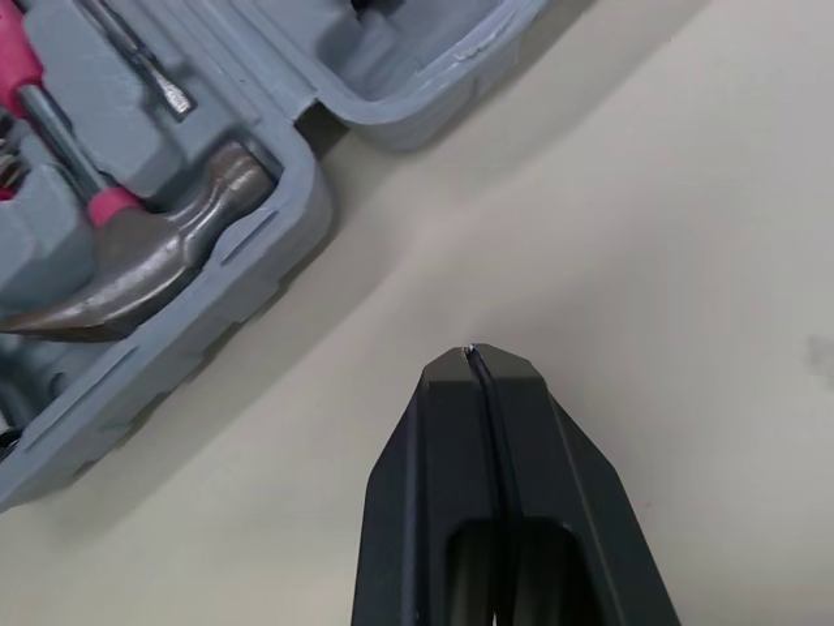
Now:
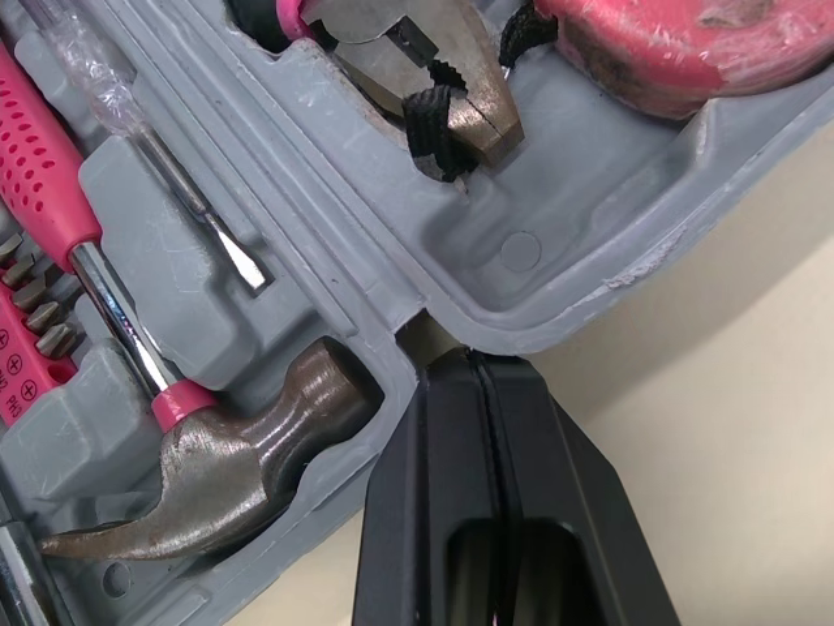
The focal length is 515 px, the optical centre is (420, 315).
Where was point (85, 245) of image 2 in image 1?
[28, 87]
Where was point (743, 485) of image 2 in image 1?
[581, 240]
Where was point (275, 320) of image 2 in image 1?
[198, 137]
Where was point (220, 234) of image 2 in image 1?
[153, 71]
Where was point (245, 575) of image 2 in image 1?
[166, 327]
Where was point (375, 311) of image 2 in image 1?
[276, 104]
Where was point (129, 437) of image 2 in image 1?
[68, 236]
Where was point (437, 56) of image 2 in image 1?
out of view
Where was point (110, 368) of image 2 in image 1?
[51, 181]
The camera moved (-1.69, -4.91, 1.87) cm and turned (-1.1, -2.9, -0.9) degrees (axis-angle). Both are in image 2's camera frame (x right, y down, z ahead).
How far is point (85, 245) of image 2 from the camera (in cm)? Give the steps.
Same point in image 1: (28, 87)
Lens distortion: small
Without the rotation = (28, 87) rotated by (1.1, 2.9, 0.9) degrees = (68, 78)
Shift in y = 78 − 245 = -167 px
Pixels from centre = 78 − 315 = -237 px
Depth = (focal length × move down − pixels from centre × move ahead) ÷ shift = (515 × (-4.91) − (-237) × 1.87) ÷ (-167) = (-2528.65 − (-443.19)) ÷ (-167) = -2085.46 ÷ (-167) = 12.5 cm
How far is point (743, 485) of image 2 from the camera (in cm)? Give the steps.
Same point in image 1: (581, 240)
Lens distortion: small
Without the rotation = (581, 240) rotated by (1.1, 2.9, 0.9) degrees = (612, 231)
Shift in y = 231 − 485 = -254 px
Pixels from centre = 231 − 315 = -84 px
Depth = (focal length × move down − pixels from centre × move ahead) ÷ shift = (515 × (-4.91) − (-84) × 1.87) ÷ (-254) = (-2528.65 − (-157.08)) ÷ (-254) = -2371.57 ÷ (-254) = 9.3 cm
